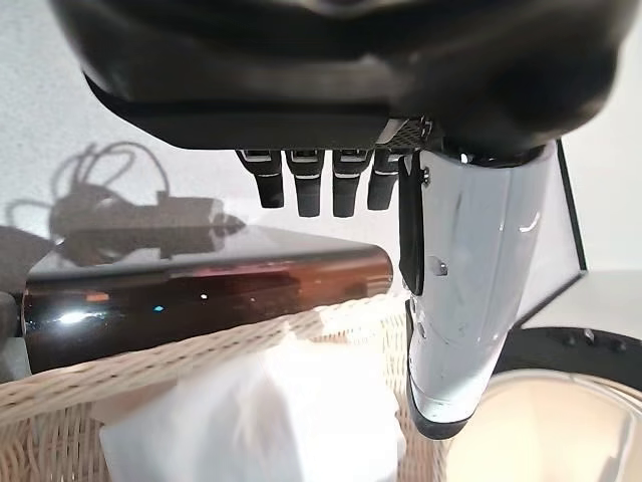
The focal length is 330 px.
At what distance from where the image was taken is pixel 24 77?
1.367 ft

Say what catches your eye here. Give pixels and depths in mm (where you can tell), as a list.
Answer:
- white cloth (271,421)
- dark glossy stand (202,292): 208 mm

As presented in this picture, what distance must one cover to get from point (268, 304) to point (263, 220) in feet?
1.204

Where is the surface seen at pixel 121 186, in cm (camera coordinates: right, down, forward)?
(-29.7, -7.4, 47.1)

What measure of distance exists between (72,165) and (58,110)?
0.073m

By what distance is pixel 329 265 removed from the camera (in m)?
0.263

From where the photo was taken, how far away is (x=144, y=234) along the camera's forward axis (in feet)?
1.589

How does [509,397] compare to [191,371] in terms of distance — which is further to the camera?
[509,397]

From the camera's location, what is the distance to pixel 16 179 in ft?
1.349

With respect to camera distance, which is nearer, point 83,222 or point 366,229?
point 83,222

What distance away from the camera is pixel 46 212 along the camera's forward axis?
0.426 metres

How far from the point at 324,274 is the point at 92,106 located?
435mm

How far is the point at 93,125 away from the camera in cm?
45.5

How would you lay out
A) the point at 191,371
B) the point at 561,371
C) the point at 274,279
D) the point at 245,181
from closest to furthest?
the point at 191,371 < the point at 274,279 < the point at 561,371 < the point at 245,181

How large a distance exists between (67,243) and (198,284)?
35.1 centimetres

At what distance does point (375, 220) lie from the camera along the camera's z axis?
721 mm

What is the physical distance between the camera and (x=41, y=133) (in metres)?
0.425

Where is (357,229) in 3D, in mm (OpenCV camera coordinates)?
(63, -16, 692)
